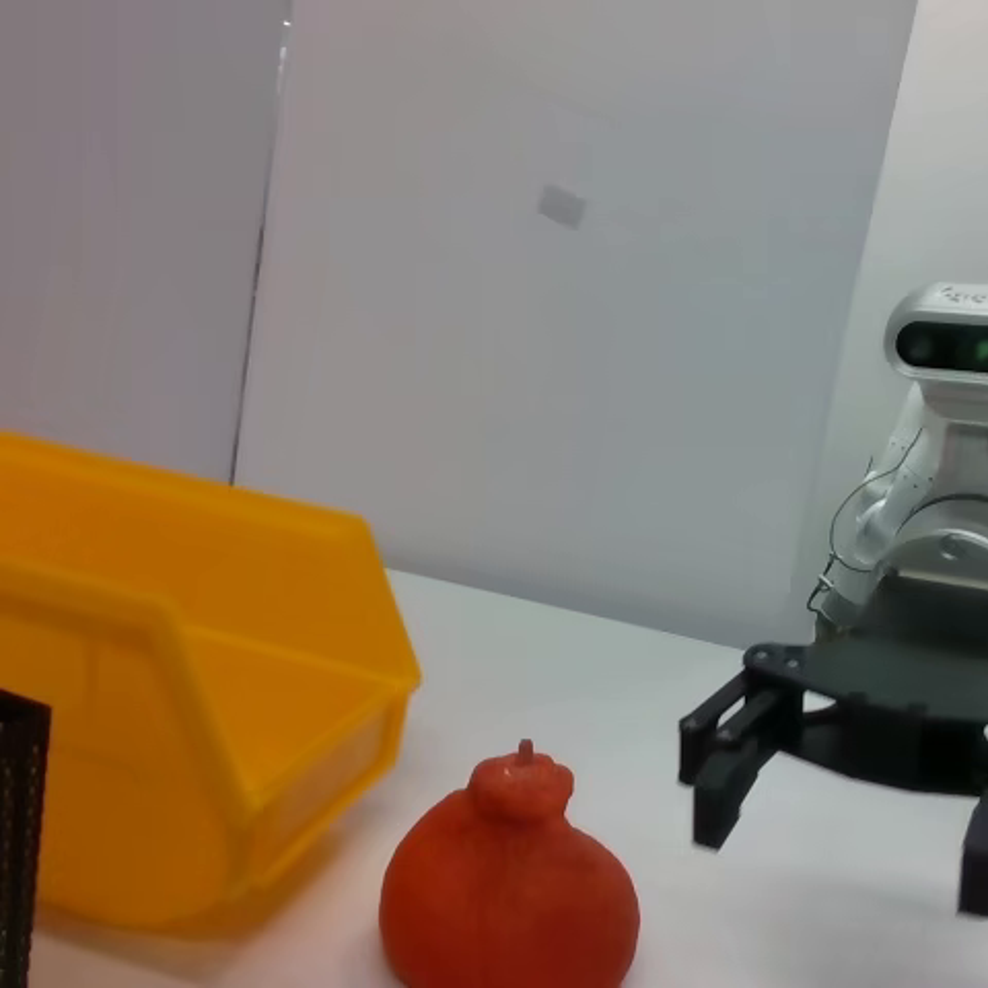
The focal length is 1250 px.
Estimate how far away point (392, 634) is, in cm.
51.3
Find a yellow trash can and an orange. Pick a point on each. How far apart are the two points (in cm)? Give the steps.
Yellow trash can: pixel (186, 659), depth ≈ 38.3 cm
Orange: pixel (511, 896), depth ≈ 39.1 cm
Difference in the image plane ≈ 12.3 cm
Depth difference = 39.1 − 38.3 = 0.8 cm
Total distance = √(difference in the image plane² + depth difference²) = √(12.3² + 0.8²) = 12.3 cm
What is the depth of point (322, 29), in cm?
83.6
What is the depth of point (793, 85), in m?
0.82
